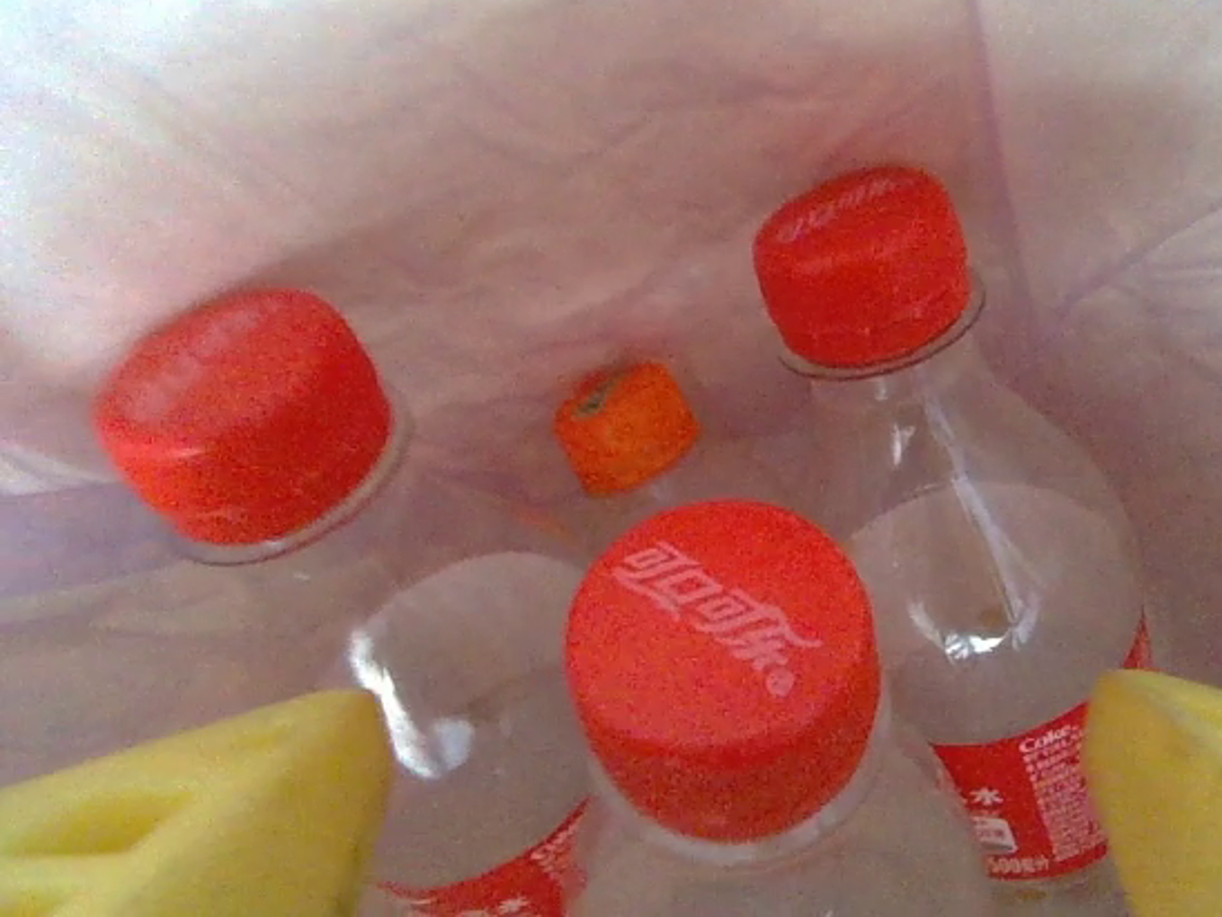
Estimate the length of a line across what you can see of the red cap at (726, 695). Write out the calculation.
Actual span ≈ 3.2 cm
Opposite edges: (699, 505), (747, 839)
Span in pixels = sqrt((747 - 699)^2 + (839 - 505)^2) = 337 px
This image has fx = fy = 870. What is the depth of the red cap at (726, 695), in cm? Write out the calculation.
Depth = focal length * actual span / span in pixels = 870 * 3.2 / 337 = 8.3 cm
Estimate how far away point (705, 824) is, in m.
0.079
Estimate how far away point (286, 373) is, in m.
0.098
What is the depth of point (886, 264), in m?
0.117
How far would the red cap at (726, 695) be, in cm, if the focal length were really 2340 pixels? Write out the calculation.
Depth = focal length * actual span / span in pixels = 2340 * 3.2 / 337 = 22.2 cm
